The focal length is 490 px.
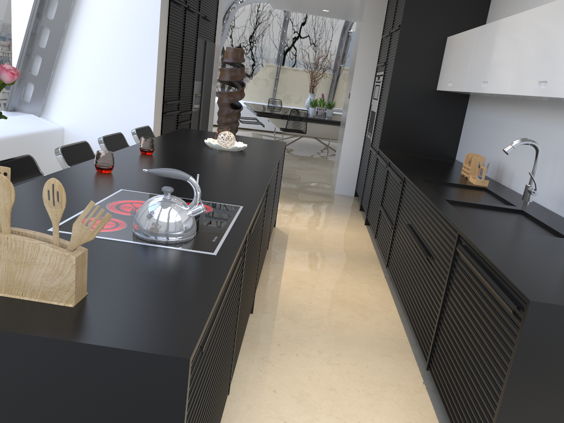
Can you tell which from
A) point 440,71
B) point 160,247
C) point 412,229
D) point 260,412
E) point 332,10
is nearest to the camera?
point 160,247

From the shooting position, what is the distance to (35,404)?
3.47ft

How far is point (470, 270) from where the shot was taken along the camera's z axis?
2.13m

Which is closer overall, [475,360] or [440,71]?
[475,360]

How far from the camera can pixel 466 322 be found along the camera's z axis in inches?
81.7

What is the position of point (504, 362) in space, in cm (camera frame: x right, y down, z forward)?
(77, 53, 170)

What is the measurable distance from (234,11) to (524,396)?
11643 millimetres

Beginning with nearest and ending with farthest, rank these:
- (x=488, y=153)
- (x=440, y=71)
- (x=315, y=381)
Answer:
(x=315, y=381) < (x=488, y=153) < (x=440, y=71)

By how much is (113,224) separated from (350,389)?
143cm

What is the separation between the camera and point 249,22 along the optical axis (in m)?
12.2

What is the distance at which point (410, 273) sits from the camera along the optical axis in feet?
10.3

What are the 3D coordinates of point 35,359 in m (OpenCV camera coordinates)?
(-0.52, 0.31, 1.03)

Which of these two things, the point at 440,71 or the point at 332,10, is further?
the point at 332,10

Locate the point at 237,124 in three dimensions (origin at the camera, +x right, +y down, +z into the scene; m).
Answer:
(-0.79, -1.52, 8.56)

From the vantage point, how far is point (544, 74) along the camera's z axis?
269 cm

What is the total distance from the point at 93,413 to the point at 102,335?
0.56ft

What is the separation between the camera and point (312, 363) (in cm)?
260

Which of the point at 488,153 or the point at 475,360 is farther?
the point at 488,153

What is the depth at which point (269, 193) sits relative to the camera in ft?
10.1

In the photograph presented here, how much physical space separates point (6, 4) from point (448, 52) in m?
4.12

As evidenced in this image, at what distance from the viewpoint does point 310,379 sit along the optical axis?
2462 millimetres

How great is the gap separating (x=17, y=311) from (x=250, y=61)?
12.3m

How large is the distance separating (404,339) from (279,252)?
1.49 meters
